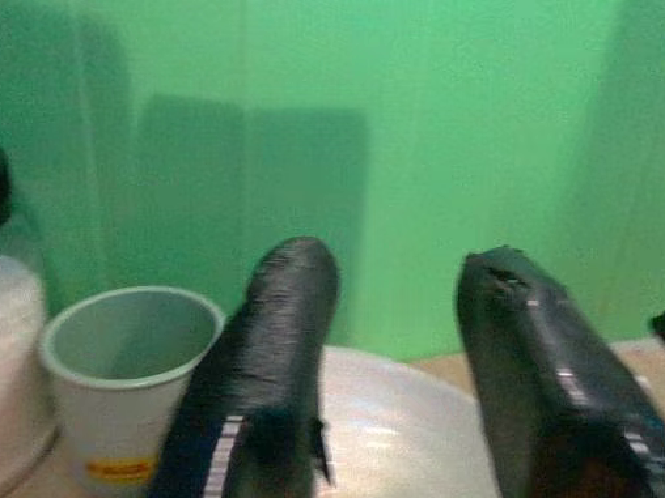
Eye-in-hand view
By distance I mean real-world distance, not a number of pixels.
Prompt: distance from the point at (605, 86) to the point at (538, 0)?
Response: 8.1 cm.

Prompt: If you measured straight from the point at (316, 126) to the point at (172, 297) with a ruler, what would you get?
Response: 12.8 cm.

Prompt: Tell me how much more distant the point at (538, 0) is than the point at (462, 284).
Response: 21.1 cm.

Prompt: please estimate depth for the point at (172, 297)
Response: 30.6 cm.

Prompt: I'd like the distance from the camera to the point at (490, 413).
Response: 8.2 cm.

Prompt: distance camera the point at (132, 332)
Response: 29.8 cm.

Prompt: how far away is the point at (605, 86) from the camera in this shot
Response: 34.4 cm.

